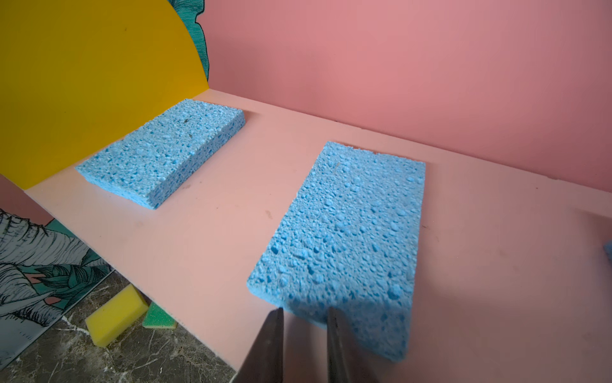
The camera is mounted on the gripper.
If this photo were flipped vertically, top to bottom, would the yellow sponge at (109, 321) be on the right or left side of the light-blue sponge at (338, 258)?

left

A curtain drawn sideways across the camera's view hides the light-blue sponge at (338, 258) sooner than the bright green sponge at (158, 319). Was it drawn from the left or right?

right

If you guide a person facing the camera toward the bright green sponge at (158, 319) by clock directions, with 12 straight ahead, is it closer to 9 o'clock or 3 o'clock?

3 o'clock

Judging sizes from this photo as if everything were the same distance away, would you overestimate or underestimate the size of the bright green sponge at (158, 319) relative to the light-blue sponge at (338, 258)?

underestimate

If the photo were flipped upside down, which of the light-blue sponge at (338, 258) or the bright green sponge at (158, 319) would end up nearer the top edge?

the bright green sponge

